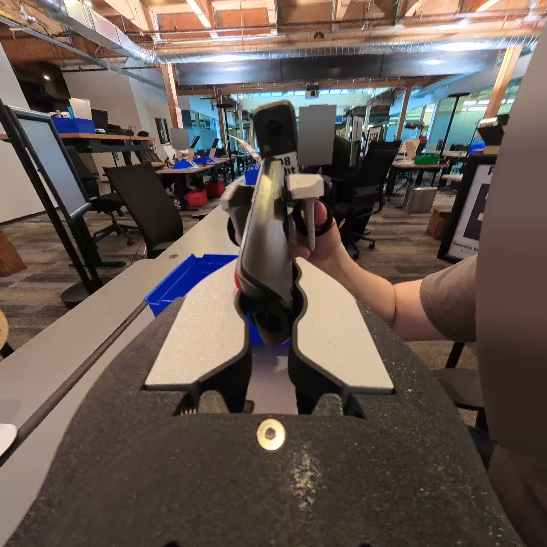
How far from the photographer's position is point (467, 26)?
13.629 feet

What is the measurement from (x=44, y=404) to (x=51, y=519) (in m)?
0.47

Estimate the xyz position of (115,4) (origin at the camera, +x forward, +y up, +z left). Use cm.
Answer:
(361.9, 424.8, 248.7)

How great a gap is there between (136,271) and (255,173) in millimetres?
1498

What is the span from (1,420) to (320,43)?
20.968 feet

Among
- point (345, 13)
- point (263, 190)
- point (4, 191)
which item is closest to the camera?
point (263, 190)

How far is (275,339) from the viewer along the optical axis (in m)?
0.11

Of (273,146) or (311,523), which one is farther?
(273,146)

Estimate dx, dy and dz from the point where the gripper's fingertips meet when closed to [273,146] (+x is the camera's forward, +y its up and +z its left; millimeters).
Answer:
(111, 134, -1)

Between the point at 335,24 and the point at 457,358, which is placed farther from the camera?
the point at 335,24

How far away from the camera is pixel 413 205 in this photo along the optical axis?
12.652 ft

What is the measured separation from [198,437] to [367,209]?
2453 millimetres

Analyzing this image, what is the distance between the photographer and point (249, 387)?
1.223 ft

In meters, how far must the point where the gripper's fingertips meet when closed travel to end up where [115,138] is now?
2.63

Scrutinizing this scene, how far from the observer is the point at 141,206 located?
4.162ft

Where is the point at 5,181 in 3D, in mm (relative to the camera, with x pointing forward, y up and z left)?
(3785, 1520, 4424)

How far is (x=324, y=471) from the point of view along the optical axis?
0.145ft

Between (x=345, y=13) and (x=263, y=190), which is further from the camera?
(x=345, y=13)

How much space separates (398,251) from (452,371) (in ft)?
7.54

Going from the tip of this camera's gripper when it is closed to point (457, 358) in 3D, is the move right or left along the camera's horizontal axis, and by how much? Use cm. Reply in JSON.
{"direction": "right", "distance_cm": 65.6}

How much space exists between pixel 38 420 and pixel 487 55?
785.5cm

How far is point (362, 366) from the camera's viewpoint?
68 mm

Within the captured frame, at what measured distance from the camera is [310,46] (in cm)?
450.1

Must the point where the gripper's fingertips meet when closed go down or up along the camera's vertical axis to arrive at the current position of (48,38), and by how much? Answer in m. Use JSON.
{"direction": "up", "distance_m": 3.950}

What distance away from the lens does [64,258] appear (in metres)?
2.59

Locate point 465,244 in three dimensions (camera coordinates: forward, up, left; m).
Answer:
(0.682, 0.087, -0.570)

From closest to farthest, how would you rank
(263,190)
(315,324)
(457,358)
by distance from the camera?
1. (315,324)
2. (263,190)
3. (457,358)
